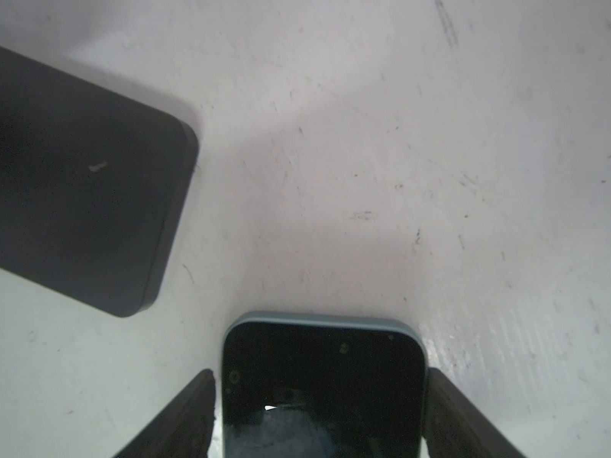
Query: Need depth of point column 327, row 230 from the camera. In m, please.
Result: roughly 0.095 m
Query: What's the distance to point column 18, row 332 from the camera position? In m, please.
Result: roughly 0.109 m
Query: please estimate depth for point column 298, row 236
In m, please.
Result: roughly 0.096 m
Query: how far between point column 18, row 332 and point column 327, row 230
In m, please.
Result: roughly 0.137 m
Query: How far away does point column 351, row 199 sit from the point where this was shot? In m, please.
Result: roughly 0.093 m
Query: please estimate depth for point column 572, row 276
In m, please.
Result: roughly 0.087 m
